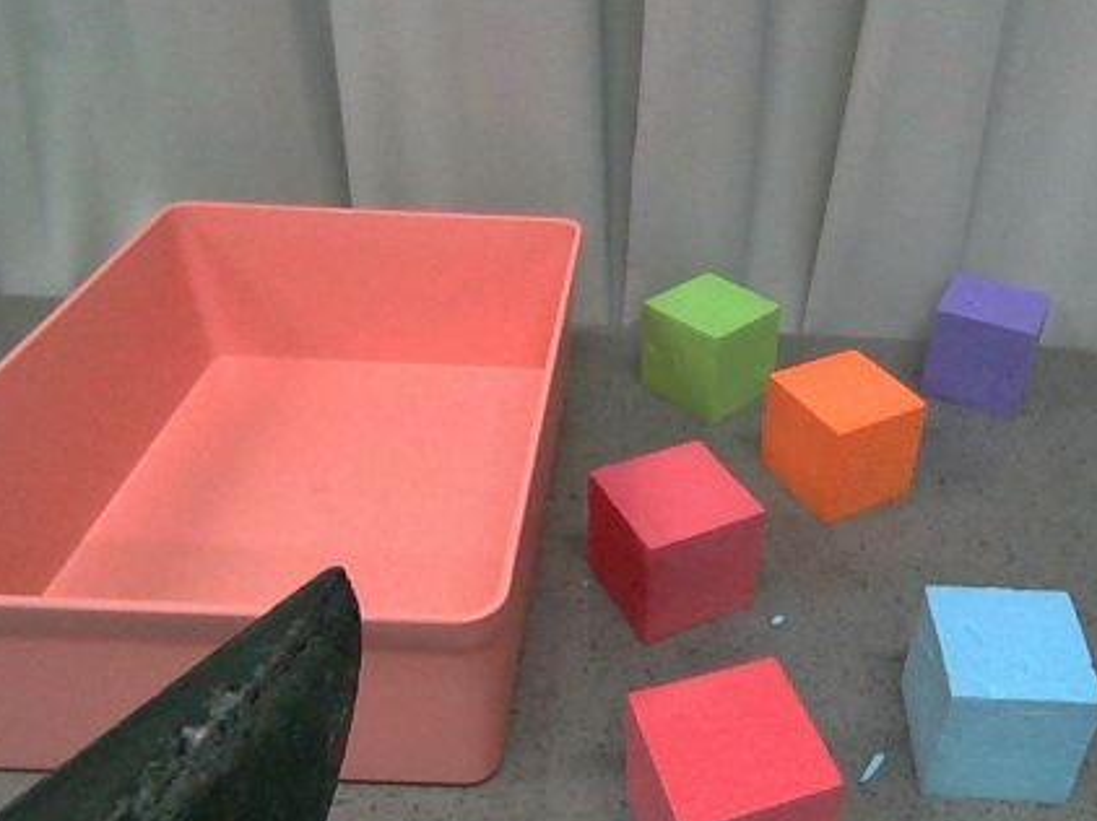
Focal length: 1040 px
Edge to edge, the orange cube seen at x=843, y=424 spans 10 cm.
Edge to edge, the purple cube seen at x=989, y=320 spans 6 cm.
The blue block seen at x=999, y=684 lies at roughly 39 cm from the camera.
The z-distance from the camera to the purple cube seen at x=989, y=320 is 64 cm.
